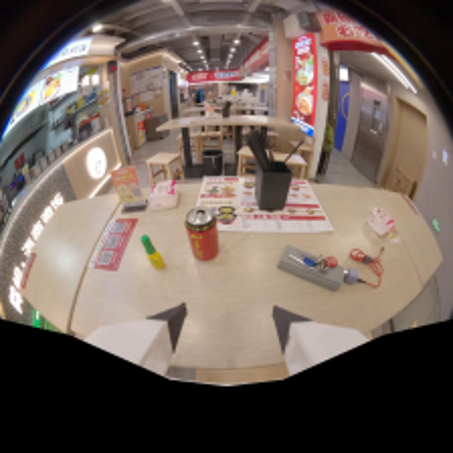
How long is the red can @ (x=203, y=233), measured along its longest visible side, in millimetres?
Approx. 115 millimetres.
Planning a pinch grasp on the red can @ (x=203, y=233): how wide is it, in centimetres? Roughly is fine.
Approx. 6 centimetres.
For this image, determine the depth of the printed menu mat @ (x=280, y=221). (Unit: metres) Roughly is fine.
Approx. 0.48 metres.
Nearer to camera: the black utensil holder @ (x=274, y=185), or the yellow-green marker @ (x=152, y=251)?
The yellow-green marker.
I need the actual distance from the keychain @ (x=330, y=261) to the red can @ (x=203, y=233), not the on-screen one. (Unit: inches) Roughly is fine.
Approx. 11 inches.
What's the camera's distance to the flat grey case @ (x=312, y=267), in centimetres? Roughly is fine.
Approx. 33 centimetres.
